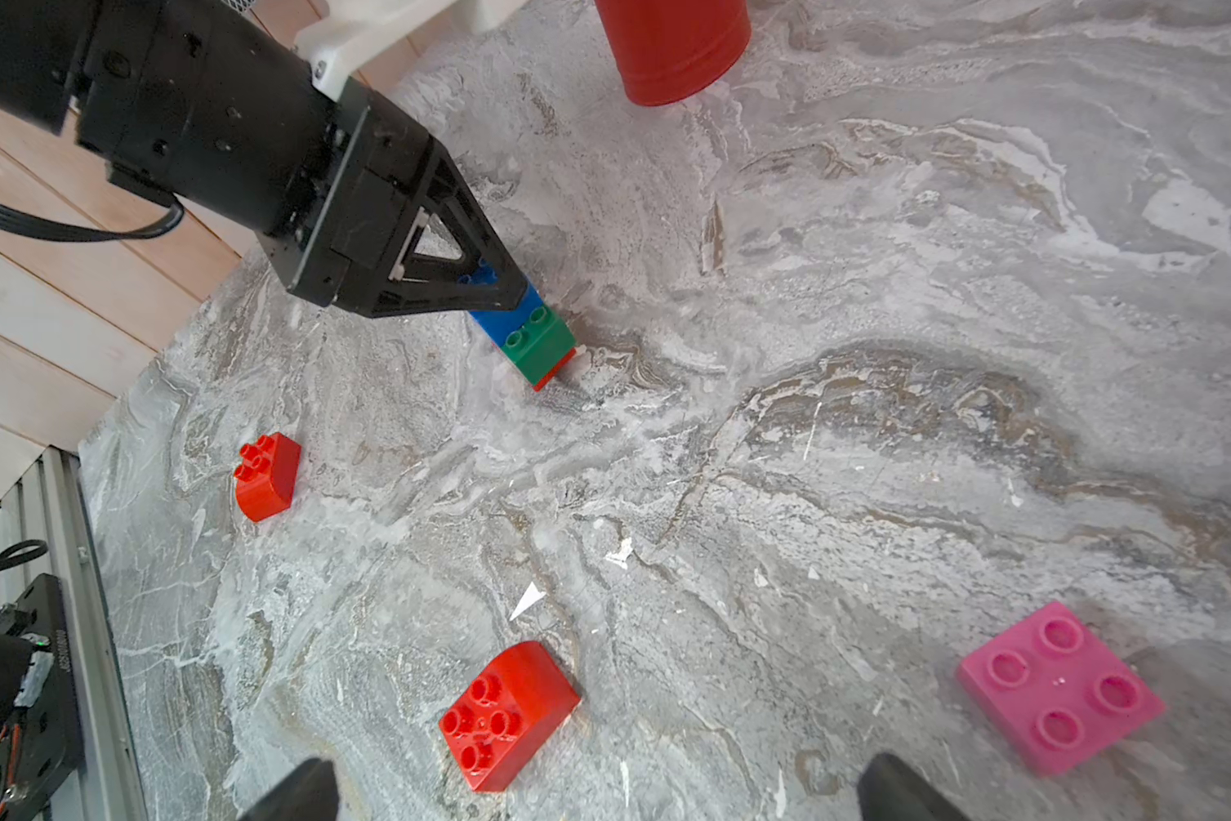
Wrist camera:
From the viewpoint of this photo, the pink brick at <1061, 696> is 14.8 centimetres away.
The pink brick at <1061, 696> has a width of 3.5 centimetres.
